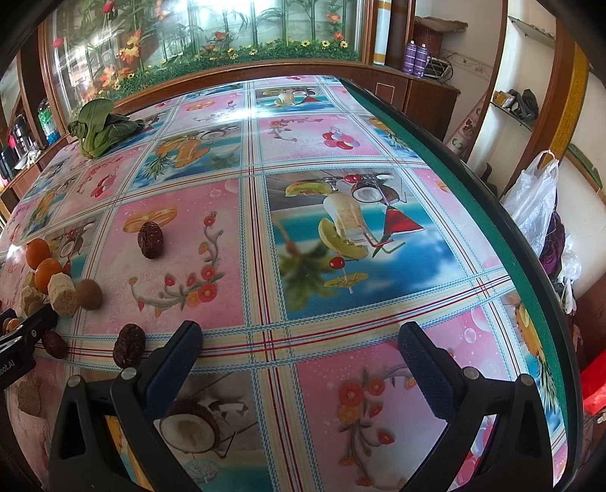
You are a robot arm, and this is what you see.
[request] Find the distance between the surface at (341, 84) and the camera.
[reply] About 37.1 cm
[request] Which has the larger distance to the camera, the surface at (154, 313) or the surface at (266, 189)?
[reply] The surface at (266, 189)
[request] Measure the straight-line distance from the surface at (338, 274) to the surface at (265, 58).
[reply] About 123.0 cm
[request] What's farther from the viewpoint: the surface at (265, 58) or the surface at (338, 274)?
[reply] The surface at (265, 58)
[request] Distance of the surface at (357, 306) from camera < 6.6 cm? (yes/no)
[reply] No
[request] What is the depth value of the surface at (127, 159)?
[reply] About 23.0 cm
